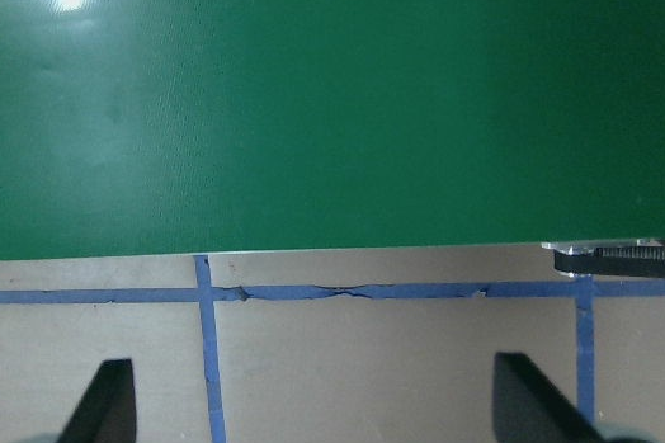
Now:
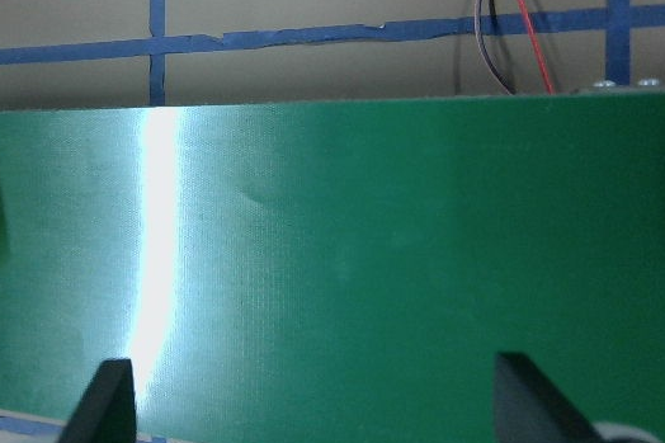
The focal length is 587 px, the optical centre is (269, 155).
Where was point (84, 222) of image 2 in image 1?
[139, 80]
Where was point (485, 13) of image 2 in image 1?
out of view
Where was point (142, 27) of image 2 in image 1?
out of view
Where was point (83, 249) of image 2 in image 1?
[140, 104]
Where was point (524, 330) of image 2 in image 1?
[523, 113]
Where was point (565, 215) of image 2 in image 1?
[550, 18]
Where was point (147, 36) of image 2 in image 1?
out of view
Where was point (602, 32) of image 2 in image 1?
out of view
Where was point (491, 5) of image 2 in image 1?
out of view
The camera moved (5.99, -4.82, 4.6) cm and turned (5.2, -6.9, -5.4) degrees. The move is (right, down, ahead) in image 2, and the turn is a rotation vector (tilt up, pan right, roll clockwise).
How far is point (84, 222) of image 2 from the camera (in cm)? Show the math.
Match in image 1: (139, 80)
Lens distortion: small
With the camera's turn undone = (139, 80) rotated by (-5.2, 6.9, 5.4) degrees = (217, 126)
Shift in x = 217 - 84 = 133 px
Pixels from centre = 217 - 269 = -52 px
Depth = (focal length * move right - pixels from centre * move ahead) / shift = (587 * 5.99 - (-52) * 4.6) / 133 = (3516.13 - (-239.2)) / 133 = 3755.33 / 133 = 28.2 cm
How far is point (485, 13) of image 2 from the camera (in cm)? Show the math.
Match in image 1: out of view, so can't triangulate
Depth ~ 29.0 cm
